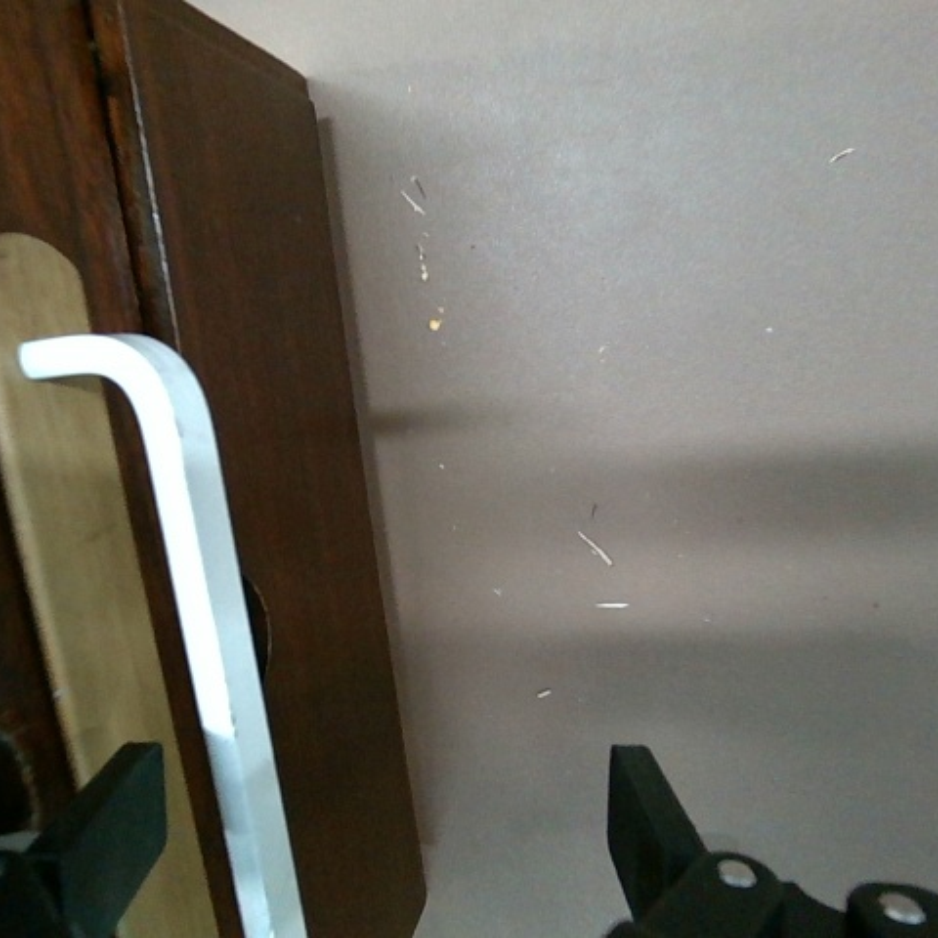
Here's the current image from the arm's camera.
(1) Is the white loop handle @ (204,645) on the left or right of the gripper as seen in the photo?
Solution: left
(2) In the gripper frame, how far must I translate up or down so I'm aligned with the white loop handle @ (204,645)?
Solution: 3.1 cm up
